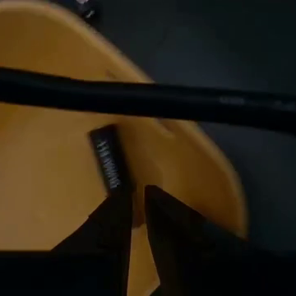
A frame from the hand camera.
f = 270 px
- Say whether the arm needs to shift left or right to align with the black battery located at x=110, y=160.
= left
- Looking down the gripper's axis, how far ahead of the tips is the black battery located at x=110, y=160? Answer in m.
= 0.011
